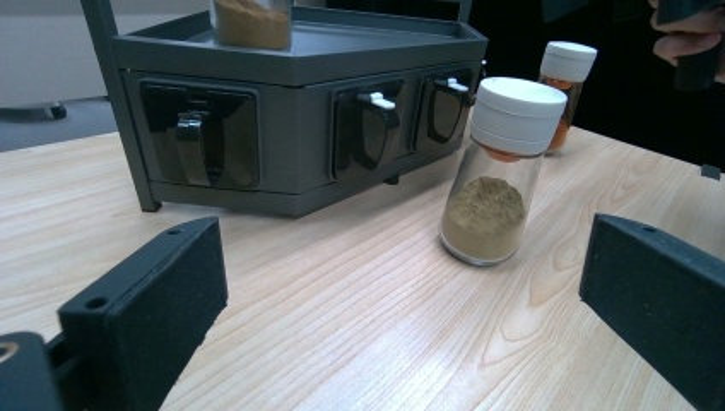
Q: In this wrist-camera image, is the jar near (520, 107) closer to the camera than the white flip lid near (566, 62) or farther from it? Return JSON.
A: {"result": "closer"}
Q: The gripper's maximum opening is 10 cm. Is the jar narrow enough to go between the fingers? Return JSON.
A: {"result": true}
